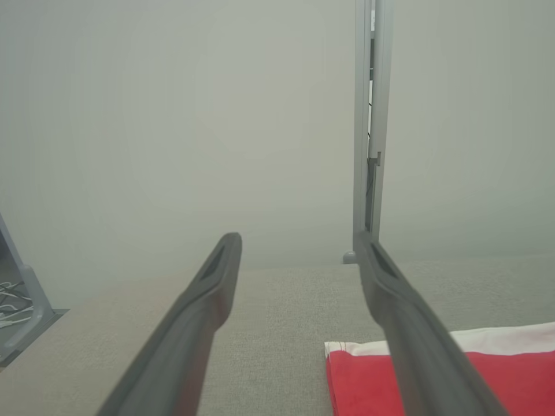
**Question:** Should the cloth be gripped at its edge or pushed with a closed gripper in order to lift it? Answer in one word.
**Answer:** gripped

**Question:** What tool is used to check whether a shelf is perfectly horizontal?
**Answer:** a spirit level

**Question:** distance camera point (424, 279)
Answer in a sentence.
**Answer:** It's about 39.1 cm away.

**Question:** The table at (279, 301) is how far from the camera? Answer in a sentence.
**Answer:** That's 39.1 cm.

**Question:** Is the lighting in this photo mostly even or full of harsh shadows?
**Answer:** mostly even

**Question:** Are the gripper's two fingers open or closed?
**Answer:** open

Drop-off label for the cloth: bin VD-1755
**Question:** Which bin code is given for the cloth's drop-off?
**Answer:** VD-1755

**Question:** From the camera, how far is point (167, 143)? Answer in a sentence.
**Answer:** That's 65.9 cm.

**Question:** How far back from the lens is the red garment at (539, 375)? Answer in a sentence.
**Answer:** It's roughly 21.2 cm from the lens.

